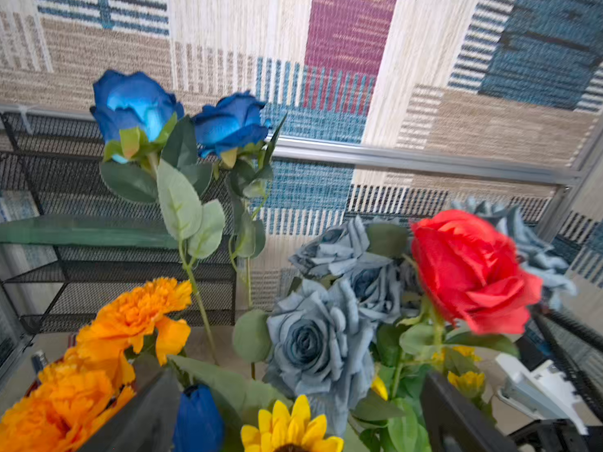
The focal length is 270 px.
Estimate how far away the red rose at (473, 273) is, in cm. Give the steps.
Physical size ≈ 6.2 cm
Opposite edges: (434, 304), (514, 242)
Apparent size = √((514 - 434)² + (304 - 242)²) = 101 px
Distance = focal length · physical size / apparent size = 270 · 6.2 / 101 = 16.6 cm
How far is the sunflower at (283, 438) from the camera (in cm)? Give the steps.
Physical size ≈ 6.1 cm
Opposite edges: (241, 438), (341, 438)
Apparent size = 341 - 241 = 100 px
Distance = focal length · physical size / apparent size = 270 · 6.1 / 100 = 16.5 cm
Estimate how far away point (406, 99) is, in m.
0.512
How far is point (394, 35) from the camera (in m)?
0.452
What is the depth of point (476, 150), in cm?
60.0
